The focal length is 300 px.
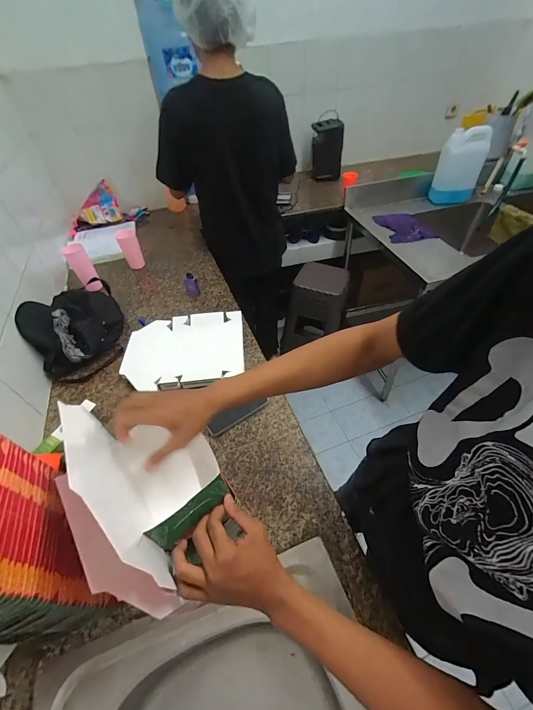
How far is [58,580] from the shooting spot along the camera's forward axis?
40.8cm

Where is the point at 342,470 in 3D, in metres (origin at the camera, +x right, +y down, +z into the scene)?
(0.387, 0.594, 1.543)

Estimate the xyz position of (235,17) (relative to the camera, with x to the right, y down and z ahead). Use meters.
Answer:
(-0.106, -1.150, 1.026)

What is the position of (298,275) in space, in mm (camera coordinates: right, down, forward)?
(162, -405, 1541)

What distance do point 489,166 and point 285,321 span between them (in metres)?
1.352

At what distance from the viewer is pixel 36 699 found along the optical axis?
1.482 feet

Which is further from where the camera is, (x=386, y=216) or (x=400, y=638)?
(x=386, y=216)

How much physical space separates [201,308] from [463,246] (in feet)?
4.387

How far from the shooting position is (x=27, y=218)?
161.4cm

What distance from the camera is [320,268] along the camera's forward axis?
166.8 centimetres

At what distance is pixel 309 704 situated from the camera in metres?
0.552

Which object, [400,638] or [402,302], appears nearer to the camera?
[400,638]

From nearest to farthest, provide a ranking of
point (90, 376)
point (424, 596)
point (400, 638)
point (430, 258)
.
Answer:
point (424, 596) < point (400, 638) < point (90, 376) < point (430, 258)

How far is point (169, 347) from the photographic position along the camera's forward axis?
0.931 meters

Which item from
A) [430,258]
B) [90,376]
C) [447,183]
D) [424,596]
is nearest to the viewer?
[424,596]

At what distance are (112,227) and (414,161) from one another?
1.884 m

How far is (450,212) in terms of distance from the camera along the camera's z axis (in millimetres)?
1482

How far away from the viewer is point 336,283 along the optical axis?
1.631 metres

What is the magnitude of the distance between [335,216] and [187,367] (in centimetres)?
118.6

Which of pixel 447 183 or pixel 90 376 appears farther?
pixel 447 183

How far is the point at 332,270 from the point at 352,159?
997mm

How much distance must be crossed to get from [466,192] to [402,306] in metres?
0.816

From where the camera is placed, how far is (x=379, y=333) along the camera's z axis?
0.425 metres
